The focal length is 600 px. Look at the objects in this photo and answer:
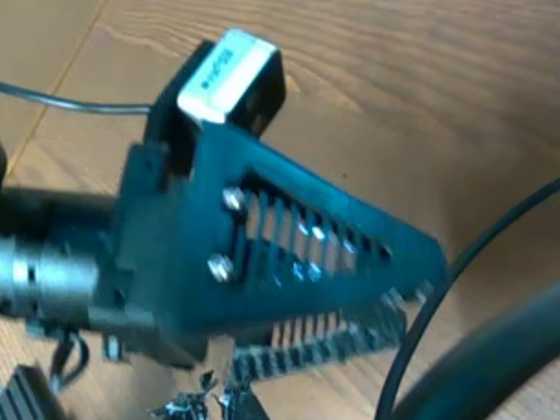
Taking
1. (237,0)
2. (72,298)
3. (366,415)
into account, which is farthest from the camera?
(237,0)

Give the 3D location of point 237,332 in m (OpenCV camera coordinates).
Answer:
(-0.012, 0.034, 0.162)

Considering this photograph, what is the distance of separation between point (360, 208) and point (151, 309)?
0.216 ft

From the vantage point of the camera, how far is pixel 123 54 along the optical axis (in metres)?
0.771

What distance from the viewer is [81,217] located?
0.211 meters

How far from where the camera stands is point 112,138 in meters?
0.707

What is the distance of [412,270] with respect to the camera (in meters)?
0.172

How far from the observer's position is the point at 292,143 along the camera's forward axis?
19.66 inches

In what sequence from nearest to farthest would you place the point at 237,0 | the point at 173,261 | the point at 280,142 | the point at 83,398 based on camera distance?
the point at 173,261 < the point at 280,142 < the point at 83,398 < the point at 237,0

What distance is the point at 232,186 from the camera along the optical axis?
6.62 inches

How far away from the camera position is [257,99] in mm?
244

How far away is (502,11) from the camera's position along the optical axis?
42.0 centimetres

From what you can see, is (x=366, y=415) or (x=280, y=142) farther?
(x=280, y=142)

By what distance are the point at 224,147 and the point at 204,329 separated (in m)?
0.051

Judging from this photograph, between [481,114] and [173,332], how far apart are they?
307 mm

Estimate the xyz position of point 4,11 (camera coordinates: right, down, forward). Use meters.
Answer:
(-0.388, -0.281, 0.801)

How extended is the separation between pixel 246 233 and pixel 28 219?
0.305 ft

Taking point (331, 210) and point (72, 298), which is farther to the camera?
point (72, 298)

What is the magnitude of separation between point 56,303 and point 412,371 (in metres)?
0.234

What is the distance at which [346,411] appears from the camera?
37.7 cm

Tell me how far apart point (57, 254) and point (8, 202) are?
1.35 inches

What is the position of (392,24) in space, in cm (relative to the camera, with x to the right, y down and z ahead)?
(8.4, -14.3, 48.0)

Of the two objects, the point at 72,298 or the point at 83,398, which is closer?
the point at 72,298
